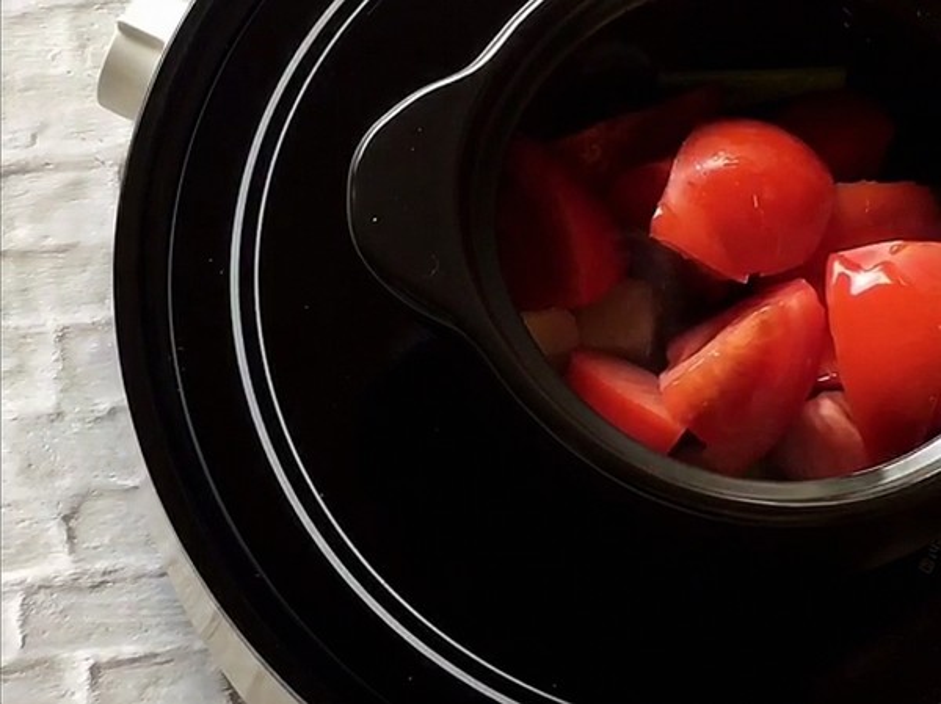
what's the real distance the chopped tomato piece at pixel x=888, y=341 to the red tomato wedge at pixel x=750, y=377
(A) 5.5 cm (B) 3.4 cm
B

